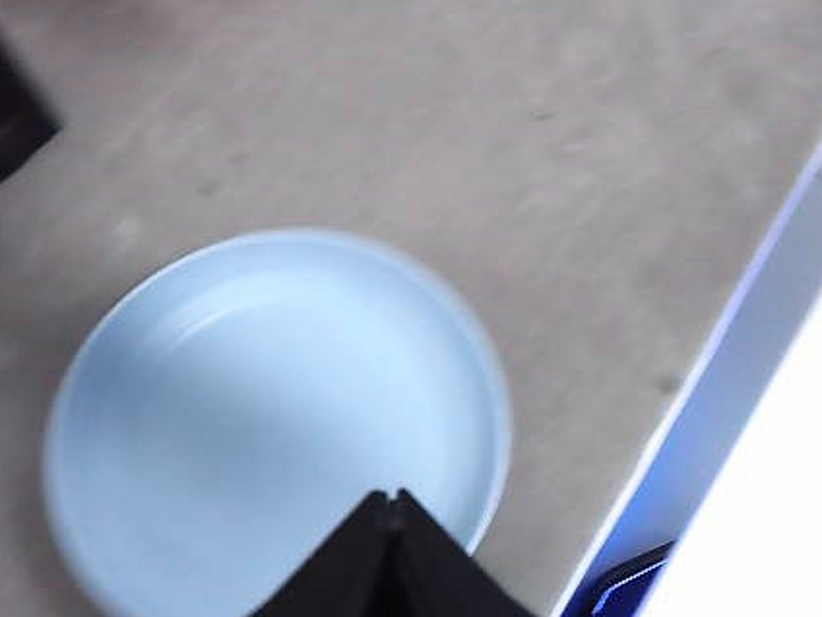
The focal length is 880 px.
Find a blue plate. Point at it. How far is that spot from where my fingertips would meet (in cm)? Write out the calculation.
Where the fingertips would meet: pixel (388, 518), depth ≈ 13.3 cm
Blue plate: pixel (289, 373), depth ≈ 41.5 cm
Ahead = object depth − fingertip depth = 41.5 − 13.3 = 28.2 cm
Right of the fingertips ≈ -4.7 cm
Down from the fingertips ≈ -1.2 cm
Distance = √(ahead² + right² + down²) = √(28.2² + (-4.7)² + (-1.2)²) = 28.6 cm
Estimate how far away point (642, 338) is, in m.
0.417
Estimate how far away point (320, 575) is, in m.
0.102
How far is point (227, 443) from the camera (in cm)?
40.2
